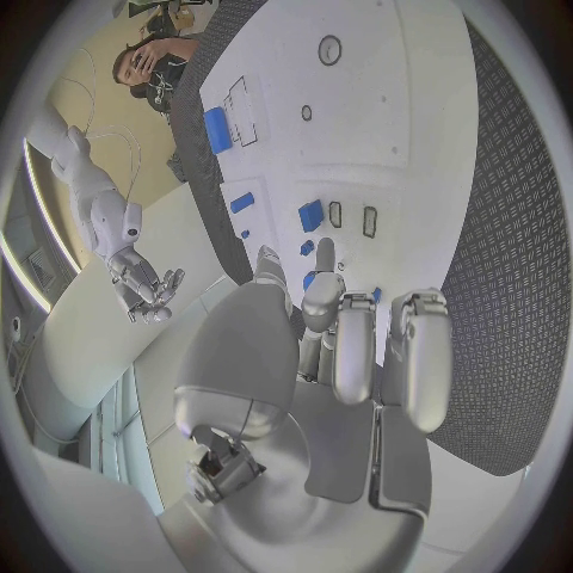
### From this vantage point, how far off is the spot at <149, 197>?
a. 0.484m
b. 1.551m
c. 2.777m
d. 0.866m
b.

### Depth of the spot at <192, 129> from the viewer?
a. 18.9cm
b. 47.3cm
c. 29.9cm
c.

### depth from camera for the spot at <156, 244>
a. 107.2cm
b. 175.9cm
a.

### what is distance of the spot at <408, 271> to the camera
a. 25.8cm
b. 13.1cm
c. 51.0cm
b.

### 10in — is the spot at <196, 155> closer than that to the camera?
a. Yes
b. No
b.

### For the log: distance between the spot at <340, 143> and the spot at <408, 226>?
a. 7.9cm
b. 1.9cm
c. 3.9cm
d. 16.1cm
a.

